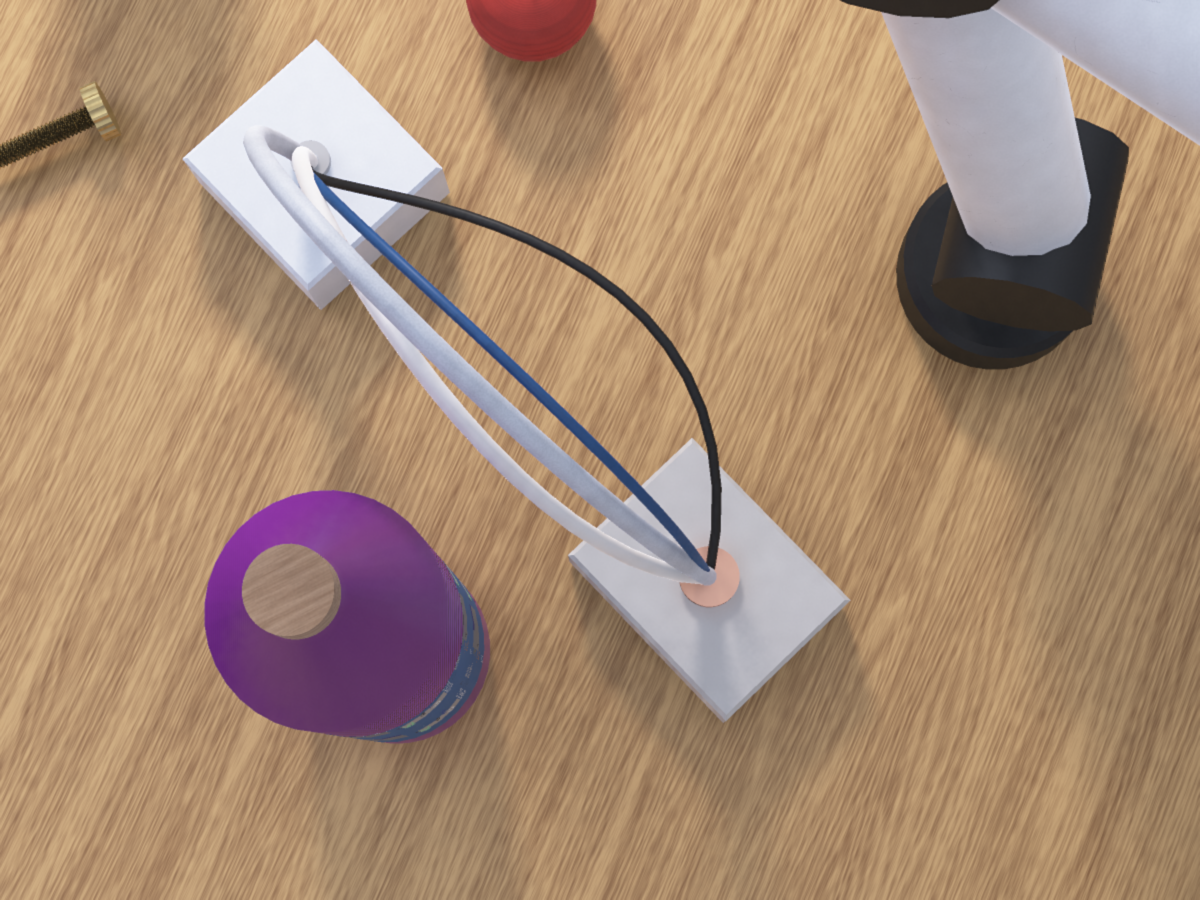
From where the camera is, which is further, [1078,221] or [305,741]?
[305,741]

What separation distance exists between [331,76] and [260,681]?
366 millimetres

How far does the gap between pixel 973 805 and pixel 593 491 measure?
0.29 metres

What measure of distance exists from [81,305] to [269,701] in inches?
13.73

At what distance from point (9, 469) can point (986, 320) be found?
47.6 centimetres

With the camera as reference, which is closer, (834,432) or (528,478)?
(528,478)

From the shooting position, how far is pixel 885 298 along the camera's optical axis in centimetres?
97.3

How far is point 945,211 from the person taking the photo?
0.94m

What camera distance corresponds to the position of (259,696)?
2.306 feet

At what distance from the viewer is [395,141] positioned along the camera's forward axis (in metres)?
0.94

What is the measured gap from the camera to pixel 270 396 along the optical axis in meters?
0.97

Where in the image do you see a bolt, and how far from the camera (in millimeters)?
(64, 127), 976 millimeters

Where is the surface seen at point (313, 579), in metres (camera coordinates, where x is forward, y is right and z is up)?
(0.642, -0.093, -0.042)

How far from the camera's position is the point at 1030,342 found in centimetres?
93.3

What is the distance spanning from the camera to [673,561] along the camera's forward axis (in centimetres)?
84.0

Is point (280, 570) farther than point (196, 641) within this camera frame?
No

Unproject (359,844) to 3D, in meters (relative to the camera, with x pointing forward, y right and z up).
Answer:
(0.934, -0.113, -0.186)

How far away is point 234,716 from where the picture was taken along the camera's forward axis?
945 millimetres
